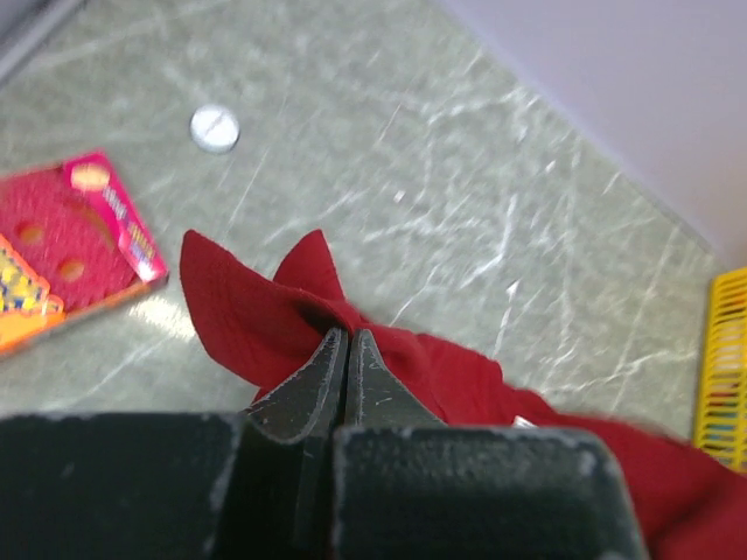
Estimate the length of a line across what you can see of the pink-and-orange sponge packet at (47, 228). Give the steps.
Physical size ≈ 10.6 cm
Opposite edges: (23, 172), (86, 316)
Size in pixels = √((86 − 23)² + (316 − 172)²) = 157 px
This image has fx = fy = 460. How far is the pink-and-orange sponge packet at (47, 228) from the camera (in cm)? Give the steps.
Distance from the camera = focal length × physical size ÷ size in pixels = 460 × 10.6 ÷ 157 = 31.1 cm
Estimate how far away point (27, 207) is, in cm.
30.5
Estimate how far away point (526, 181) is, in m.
0.588
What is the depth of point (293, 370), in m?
0.167
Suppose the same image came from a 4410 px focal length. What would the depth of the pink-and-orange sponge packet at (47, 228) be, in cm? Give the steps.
Distance from the camera = focal length × physical size ÷ size in pixels = 4410 × 10.6 ÷ 157 = 297.7 cm
